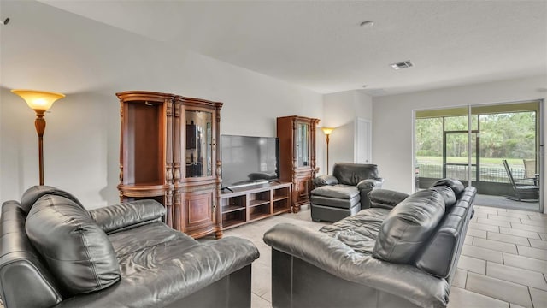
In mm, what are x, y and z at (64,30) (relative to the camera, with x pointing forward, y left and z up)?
(2672, 2123, 1255)

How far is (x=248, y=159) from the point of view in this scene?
14.2ft

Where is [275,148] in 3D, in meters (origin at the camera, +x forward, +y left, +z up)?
(4.90, -0.04, 0.10)

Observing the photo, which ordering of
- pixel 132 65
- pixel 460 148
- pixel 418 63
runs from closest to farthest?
1. pixel 132 65
2. pixel 418 63
3. pixel 460 148

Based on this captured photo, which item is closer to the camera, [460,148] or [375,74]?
[375,74]

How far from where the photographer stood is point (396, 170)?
21.4 feet

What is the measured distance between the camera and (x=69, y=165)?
2.71 metres

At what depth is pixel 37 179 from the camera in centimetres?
253

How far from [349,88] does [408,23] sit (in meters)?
3.09

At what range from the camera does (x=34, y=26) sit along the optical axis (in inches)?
98.5

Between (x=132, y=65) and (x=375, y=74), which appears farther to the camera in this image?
(x=375, y=74)

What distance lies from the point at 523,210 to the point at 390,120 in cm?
312

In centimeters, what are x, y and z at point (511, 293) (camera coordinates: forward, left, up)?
(220, -199, -117)

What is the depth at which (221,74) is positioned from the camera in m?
4.14

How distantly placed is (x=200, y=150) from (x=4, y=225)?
7.15 ft

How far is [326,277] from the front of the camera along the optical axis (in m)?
1.54

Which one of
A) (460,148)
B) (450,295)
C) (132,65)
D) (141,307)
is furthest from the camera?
(460,148)

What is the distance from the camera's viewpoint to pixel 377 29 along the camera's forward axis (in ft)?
9.80

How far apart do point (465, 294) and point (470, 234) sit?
1.85 m

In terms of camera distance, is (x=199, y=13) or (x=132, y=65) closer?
(x=199, y=13)

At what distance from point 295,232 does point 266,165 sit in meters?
3.03

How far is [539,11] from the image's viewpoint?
2.58m

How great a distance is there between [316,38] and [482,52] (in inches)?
96.6
